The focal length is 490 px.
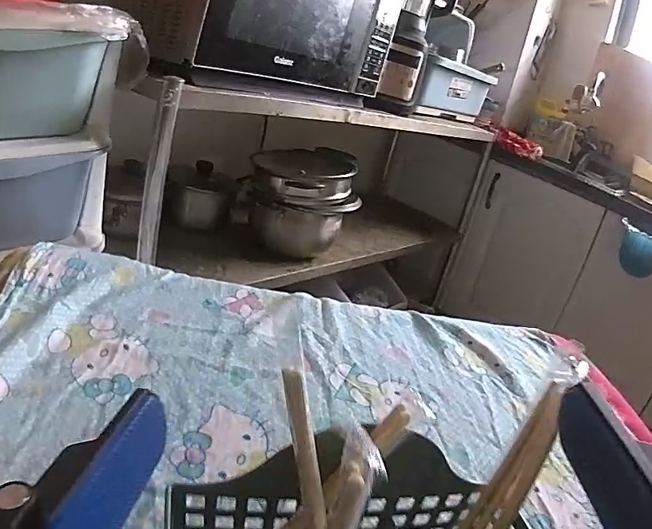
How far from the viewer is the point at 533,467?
21.6 cm

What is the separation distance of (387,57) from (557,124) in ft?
3.36

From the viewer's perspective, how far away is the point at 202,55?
0.66 metres

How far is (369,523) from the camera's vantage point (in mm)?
227

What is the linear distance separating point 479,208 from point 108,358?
4.524 feet

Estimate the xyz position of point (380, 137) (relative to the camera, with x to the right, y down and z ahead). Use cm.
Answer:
(19.0, -44.7, 168.9)

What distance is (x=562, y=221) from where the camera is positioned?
1.41m

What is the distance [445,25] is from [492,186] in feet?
1.79

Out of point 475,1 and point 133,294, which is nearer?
point 133,294

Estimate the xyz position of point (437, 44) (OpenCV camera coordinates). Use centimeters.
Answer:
(33.6, -68.0, 138.5)

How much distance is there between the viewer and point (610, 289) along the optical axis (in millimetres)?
1330

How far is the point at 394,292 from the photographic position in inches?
53.79

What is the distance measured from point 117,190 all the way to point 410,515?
86.5 cm

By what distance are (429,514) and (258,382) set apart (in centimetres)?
24.7

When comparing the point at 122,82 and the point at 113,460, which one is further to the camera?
the point at 122,82

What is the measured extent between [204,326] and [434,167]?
51.18 inches

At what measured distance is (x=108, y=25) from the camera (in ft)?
1.72

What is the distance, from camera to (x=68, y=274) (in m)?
0.51

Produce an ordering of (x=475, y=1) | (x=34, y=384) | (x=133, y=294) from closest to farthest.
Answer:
(x=34, y=384) < (x=133, y=294) < (x=475, y=1)

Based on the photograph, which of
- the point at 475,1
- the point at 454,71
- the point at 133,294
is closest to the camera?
the point at 133,294

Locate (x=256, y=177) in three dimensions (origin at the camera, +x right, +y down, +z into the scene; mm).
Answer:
(-145, -181, 1014)

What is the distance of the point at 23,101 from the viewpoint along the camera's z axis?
51.6cm

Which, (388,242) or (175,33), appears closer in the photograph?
(175,33)
